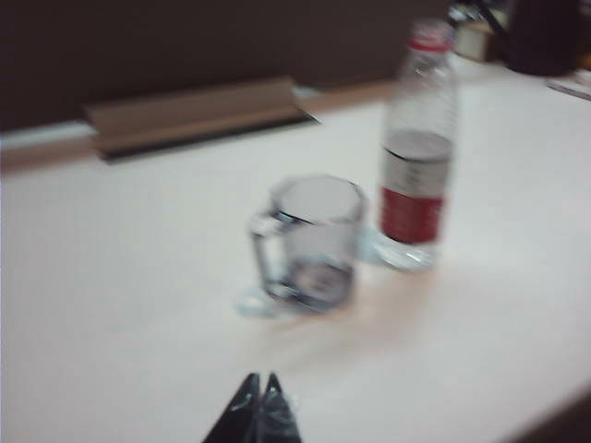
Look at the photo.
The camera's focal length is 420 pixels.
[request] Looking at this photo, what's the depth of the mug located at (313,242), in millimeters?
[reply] 344 millimeters
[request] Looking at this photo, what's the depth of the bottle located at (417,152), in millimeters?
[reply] 382 millimeters
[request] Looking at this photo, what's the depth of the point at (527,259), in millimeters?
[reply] 454 millimeters
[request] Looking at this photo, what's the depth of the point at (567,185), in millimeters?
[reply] 582 millimeters
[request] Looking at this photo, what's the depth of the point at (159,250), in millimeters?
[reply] 474 millimeters
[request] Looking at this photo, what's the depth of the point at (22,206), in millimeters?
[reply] 552 millimeters
